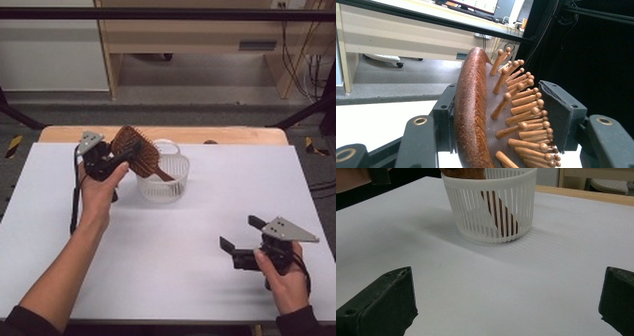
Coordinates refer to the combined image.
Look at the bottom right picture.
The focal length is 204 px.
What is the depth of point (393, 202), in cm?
50.3
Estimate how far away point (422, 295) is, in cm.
23.6
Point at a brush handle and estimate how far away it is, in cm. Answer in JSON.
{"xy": [501, 213], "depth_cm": 27.1}
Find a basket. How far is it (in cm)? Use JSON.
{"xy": [496, 201], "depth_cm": 25.7}
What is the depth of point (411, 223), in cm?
39.5
